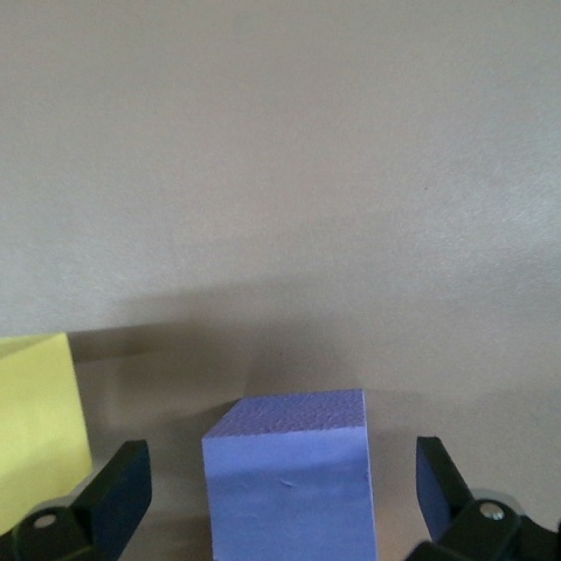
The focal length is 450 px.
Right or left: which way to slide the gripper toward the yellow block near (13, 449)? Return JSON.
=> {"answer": "left"}
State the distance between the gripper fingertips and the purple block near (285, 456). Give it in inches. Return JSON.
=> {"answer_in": 0.6}
